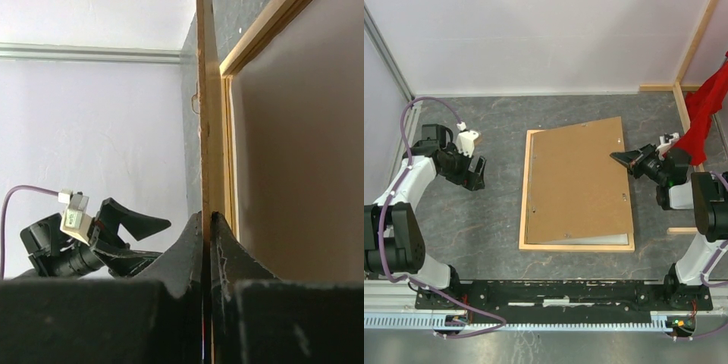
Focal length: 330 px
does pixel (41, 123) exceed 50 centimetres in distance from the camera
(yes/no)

Yes.

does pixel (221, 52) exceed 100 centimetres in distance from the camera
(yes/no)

No.

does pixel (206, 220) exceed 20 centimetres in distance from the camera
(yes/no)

No.

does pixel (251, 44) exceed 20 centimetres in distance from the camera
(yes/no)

Yes.

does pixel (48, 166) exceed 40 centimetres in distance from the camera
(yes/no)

Yes.

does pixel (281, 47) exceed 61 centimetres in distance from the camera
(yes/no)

No.

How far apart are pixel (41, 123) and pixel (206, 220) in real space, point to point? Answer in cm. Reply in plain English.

Around 85.8 centimetres.

